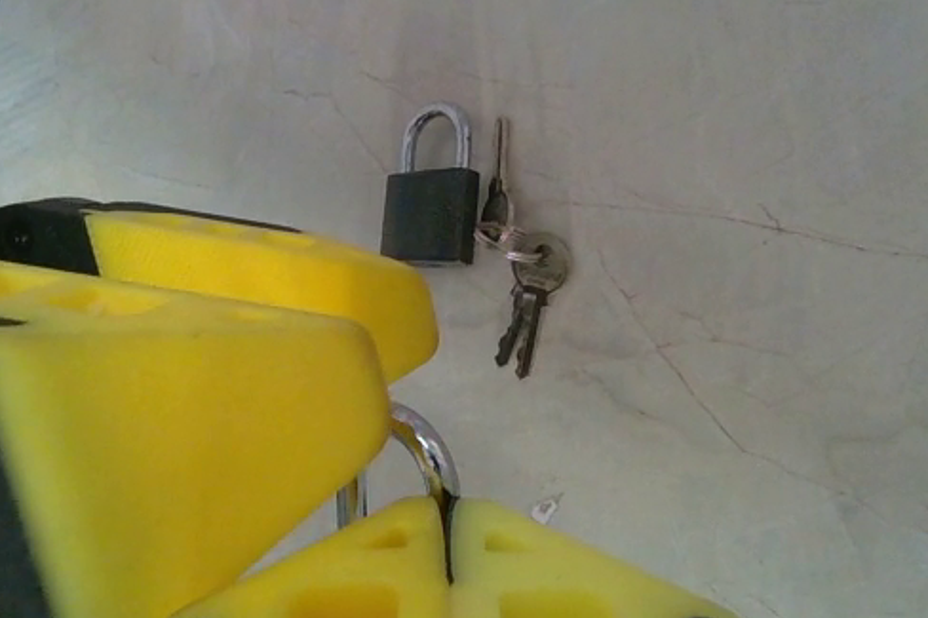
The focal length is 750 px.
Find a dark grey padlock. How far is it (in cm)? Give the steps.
Pixel: (430, 202)
Edge pixels: (426, 265), (438, 102)
Size in pixels = sqrt((438 - 426)**2 + (265 - 102)**2) = 163 px
Physical size ~ 5.2 cm
Depth = focal length * physical size / size in pixels = 750 * 5.2 / 163 = 23.9 cm
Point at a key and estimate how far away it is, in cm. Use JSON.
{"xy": [541, 278], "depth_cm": 20.5}
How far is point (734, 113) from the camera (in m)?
0.181
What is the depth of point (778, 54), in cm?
17.6
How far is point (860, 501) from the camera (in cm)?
15.3
